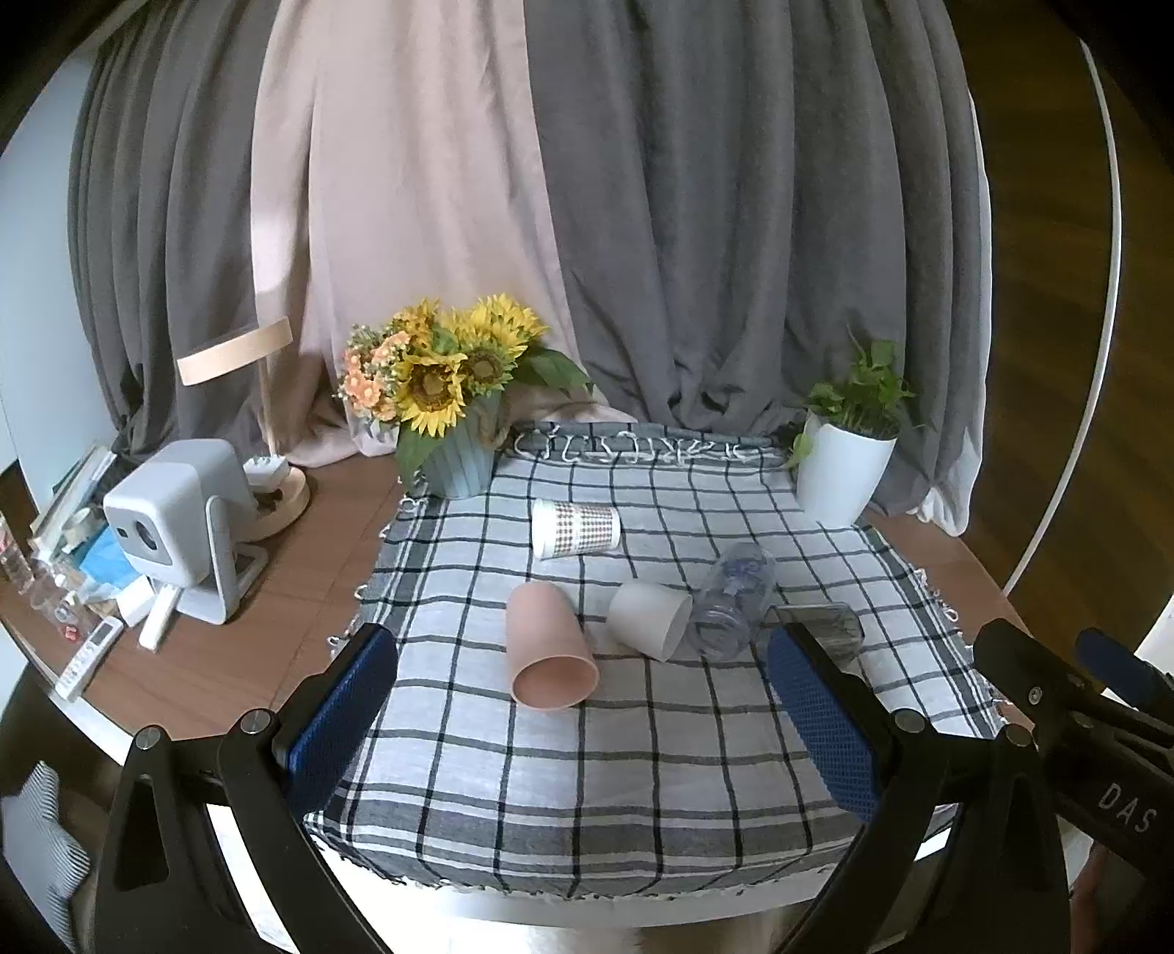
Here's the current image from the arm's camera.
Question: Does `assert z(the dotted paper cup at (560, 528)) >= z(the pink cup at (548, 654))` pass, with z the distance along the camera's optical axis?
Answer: Yes.

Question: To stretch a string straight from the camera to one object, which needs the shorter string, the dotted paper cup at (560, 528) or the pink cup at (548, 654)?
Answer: The pink cup.

